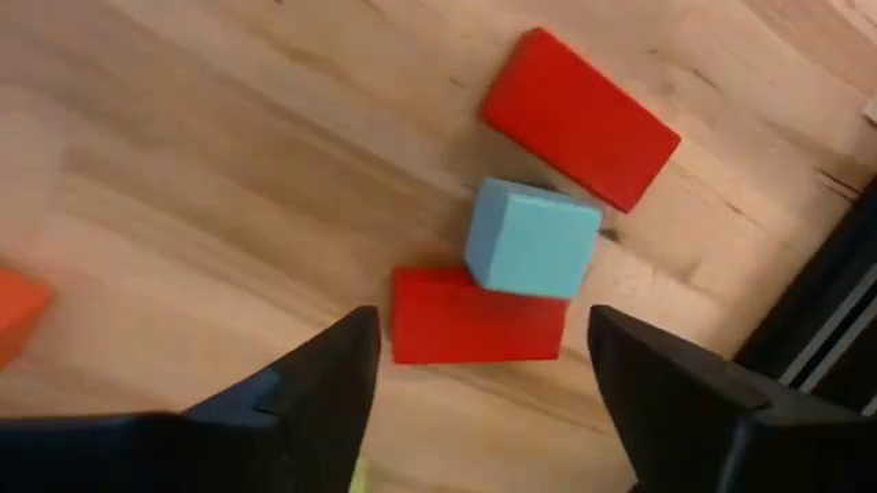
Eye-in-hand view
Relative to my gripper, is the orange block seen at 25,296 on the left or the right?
left
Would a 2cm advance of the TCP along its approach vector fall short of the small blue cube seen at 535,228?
Yes
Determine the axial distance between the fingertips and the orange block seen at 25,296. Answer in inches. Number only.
1.0
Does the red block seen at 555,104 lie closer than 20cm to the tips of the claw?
Yes
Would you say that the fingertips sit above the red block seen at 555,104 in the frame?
No
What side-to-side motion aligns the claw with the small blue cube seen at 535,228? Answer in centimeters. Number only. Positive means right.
1.5
